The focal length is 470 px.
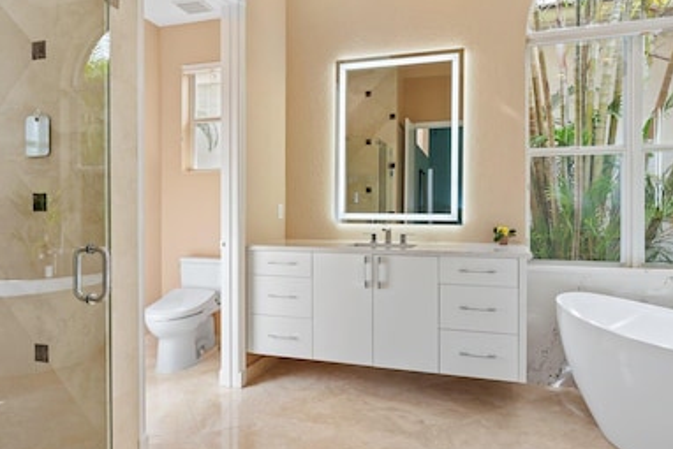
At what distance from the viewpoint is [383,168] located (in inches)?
131

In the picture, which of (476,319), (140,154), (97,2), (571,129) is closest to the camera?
(97,2)

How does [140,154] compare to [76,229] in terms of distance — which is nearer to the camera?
[76,229]

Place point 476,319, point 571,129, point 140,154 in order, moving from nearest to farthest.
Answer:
point 140,154 → point 476,319 → point 571,129

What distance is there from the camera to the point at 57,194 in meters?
1.73

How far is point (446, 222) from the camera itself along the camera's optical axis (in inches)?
125

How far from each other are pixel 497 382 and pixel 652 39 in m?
2.36

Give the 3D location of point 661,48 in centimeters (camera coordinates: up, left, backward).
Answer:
(110, -202, -291)

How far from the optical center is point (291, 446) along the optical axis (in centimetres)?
222

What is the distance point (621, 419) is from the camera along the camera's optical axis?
209cm

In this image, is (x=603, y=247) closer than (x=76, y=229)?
No

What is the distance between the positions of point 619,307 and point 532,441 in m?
0.91

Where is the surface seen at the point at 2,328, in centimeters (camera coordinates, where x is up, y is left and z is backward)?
(-37, 120, -173)

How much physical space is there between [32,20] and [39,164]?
1.72 feet

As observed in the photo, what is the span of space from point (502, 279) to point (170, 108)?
2.96 metres

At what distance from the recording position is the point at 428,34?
10.4ft

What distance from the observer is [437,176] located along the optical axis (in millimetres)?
3195

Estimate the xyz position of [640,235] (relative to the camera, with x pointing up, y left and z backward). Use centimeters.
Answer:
(-6, -189, -294)

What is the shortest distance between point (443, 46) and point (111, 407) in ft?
9.16

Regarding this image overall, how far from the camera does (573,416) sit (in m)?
2.53

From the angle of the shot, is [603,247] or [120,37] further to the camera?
[603,247]

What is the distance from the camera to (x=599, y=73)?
3.02m

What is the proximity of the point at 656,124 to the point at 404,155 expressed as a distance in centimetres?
157
